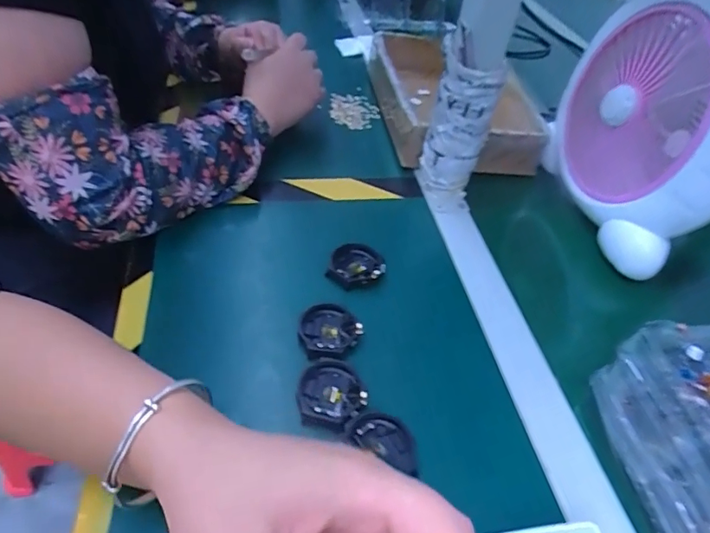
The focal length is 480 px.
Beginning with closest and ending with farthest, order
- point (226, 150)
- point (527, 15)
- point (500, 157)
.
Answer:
point (226, 150)
point (500, 157)
point (527, 15)

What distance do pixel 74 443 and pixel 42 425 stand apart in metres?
0.022

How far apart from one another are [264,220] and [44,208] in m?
0.188

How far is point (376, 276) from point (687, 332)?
0.236m

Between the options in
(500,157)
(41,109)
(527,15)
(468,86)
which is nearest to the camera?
(41,109)

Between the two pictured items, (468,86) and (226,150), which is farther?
(226,150)

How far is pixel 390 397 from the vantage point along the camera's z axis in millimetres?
397

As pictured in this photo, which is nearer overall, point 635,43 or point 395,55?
point 635,43

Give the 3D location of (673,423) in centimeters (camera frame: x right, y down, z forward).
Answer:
(20.6, 10.2, 31.3)

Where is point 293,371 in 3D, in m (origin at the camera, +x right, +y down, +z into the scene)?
(-0.047, 0.081, 0.373)

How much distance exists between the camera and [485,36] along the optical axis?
1.393 ft

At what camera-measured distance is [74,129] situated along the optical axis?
0.369 meters

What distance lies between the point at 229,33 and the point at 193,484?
1.853 feet

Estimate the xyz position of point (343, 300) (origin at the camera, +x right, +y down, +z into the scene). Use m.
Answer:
(-0.010, 0.030, 0.424)

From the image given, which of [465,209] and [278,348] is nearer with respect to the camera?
[278,348]

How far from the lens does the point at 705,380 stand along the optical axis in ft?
1.025

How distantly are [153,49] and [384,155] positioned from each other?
0.325 metres

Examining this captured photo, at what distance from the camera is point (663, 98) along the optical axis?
18.06 inches

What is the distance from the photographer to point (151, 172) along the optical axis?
0.423 meters

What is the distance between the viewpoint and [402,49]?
0.738 m

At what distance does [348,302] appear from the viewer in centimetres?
42.1

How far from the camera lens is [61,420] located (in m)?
0.252

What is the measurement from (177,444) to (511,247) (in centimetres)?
56.5
